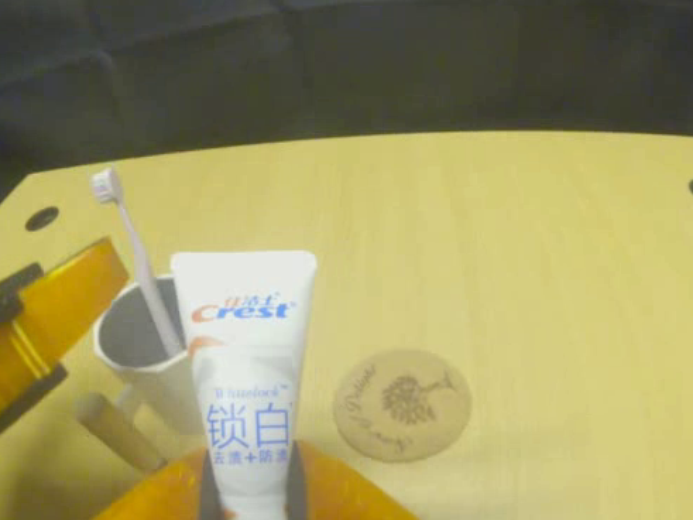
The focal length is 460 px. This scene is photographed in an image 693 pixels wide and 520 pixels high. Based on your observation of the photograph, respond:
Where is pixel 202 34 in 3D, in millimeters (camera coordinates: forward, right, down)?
(535, -184, -357)

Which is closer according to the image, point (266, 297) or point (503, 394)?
point (266, 297)

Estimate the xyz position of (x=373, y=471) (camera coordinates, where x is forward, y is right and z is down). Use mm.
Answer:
(246, 22, 142)

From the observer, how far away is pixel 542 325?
1.033 ft

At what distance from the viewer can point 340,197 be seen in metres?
0.467

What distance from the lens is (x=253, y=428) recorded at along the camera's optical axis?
0.120m

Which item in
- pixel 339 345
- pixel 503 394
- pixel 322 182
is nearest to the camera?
pixel 503 394

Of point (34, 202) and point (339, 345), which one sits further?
point (34, 202)

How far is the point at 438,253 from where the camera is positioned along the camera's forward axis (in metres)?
0.386

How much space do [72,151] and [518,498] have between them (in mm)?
839

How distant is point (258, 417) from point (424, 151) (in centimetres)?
46.3

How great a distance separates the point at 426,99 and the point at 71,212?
0.492m

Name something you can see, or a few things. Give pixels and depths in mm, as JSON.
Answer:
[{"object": "pale wooden desktop", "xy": [613, 329], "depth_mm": 301}, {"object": "round brown coaster", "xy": [404, 406], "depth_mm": 276}, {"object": "cup", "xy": [136, 355], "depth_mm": 243}, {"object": "white toothpaste tube", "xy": [249, 369], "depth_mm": 118}]

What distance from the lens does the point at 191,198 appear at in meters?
0.494

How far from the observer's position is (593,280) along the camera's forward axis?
0.339 m

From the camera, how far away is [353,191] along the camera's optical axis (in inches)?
18.56

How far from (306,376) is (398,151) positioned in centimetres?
34.0

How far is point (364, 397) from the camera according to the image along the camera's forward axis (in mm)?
283
